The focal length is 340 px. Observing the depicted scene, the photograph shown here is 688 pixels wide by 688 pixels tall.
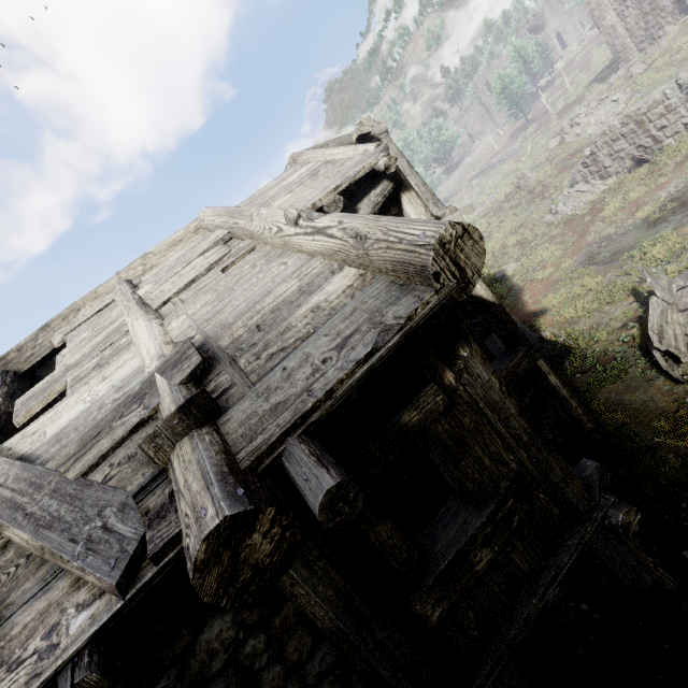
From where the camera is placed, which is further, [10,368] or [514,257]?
[514,257]

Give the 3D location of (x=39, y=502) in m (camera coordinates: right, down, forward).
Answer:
(-2.21, 1.15, 2.50)

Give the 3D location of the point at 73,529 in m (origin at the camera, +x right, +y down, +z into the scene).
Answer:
(-1.68, 1.15, 2.13)

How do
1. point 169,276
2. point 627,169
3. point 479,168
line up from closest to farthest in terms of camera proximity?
1. point 169,276
2. point 627,169
3. point 479,168

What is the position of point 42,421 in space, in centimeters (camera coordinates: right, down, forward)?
(-332, 86, 379)

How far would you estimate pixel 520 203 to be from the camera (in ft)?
84.0

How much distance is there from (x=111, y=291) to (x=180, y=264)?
190cm

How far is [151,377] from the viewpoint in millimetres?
3146

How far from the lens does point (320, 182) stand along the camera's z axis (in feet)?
19.0

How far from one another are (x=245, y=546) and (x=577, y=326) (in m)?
12.1

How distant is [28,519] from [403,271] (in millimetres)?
3149

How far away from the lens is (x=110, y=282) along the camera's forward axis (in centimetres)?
636

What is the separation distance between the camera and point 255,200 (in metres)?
6.78

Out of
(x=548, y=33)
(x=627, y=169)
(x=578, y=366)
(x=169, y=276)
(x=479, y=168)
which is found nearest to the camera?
(x=169, y=276)

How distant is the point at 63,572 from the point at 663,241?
15.6 m

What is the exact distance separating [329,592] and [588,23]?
11517cm

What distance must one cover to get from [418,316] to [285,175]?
20.1 feet

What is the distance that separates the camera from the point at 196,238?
6668 mm

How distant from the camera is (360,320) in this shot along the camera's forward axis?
248cm

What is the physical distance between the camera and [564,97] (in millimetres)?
47188

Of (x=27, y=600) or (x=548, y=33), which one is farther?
(x=548, y=33)

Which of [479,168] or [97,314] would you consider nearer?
[97,314]

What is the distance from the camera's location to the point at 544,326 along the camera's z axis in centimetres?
1238
